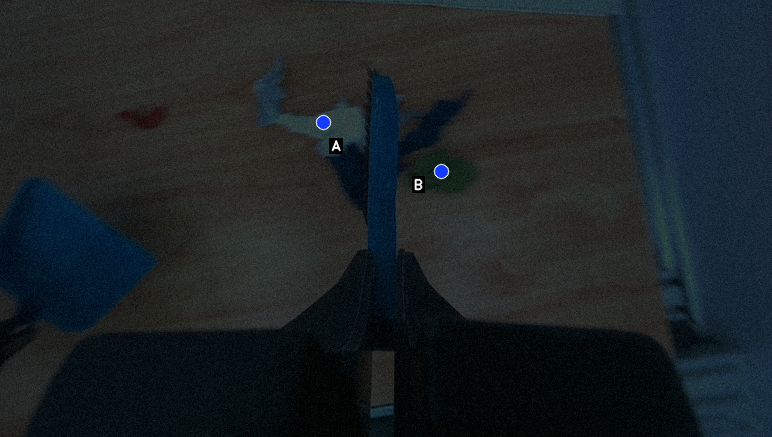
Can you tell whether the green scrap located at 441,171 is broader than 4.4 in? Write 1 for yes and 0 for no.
0
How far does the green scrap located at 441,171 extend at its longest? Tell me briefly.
Somewhere around 2.8 in.
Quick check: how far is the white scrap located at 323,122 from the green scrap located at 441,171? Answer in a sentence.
That's roughly 5.2 in.
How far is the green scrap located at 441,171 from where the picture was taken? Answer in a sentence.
It's roughly 15.7 in from the lens.
